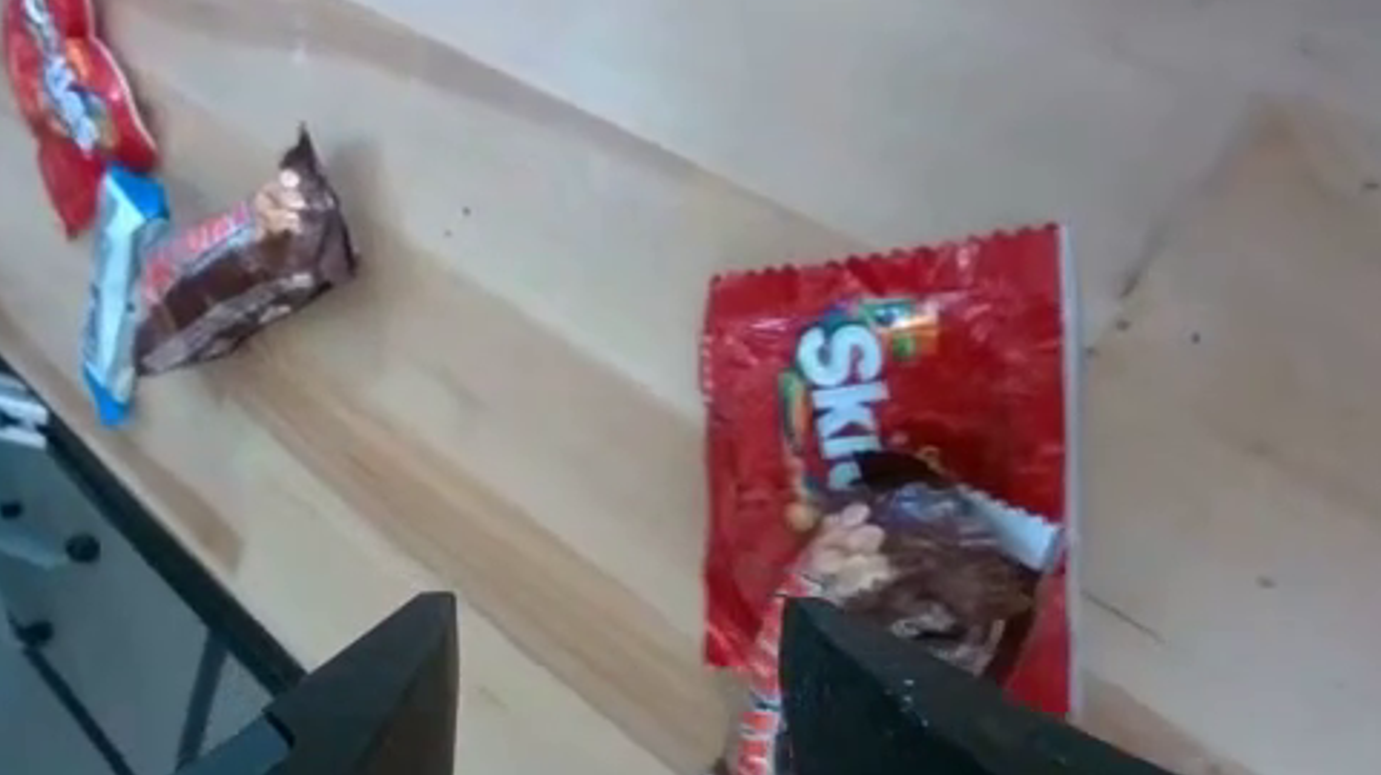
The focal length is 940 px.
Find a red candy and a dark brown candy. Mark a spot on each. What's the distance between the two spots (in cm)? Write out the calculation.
Red candy: pixel (73, 90), depth ~ 29.9 cm
Dark brown candy: pixel (236, 268), depth ~ 24.6 cm
Difference across the image ~ 10.0 cm
Depth difference = 29.9 - 24.6 = 5.3 cm
Distance = sqrt(difference across the image**2 + depth difference**2) = sqrt(10.0**2 + 5.3**2) = 11.3 cm
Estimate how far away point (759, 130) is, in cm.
17.8
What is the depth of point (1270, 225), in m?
0.135
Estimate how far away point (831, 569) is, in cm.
16.1
